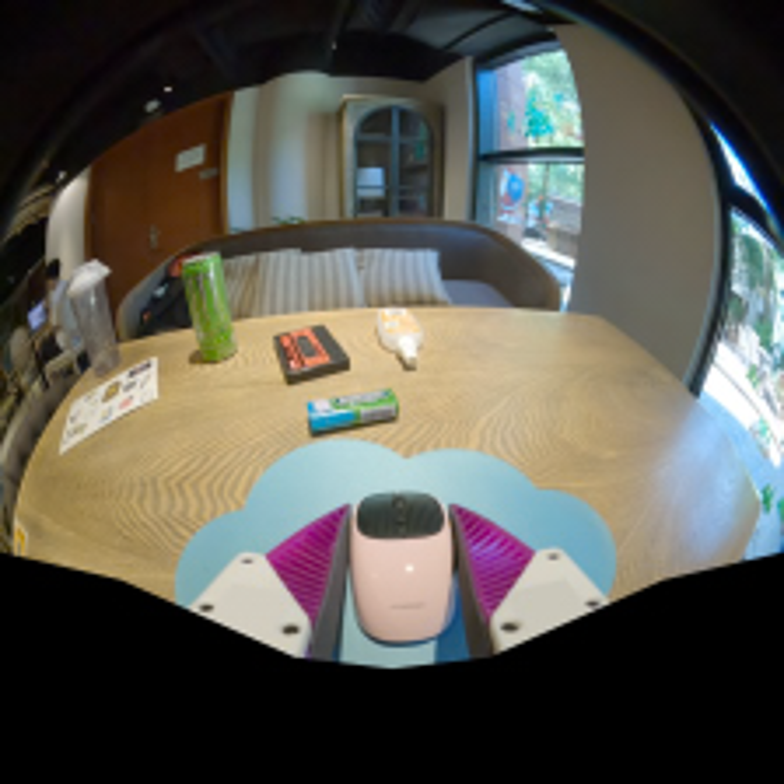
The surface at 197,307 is 8.6 centimetres above the tabletop.
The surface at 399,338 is 2.1 centimetres above the tabletop.
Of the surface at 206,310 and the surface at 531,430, the surface at 531,430 is lower.
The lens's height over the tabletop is 19.3 centimetres.
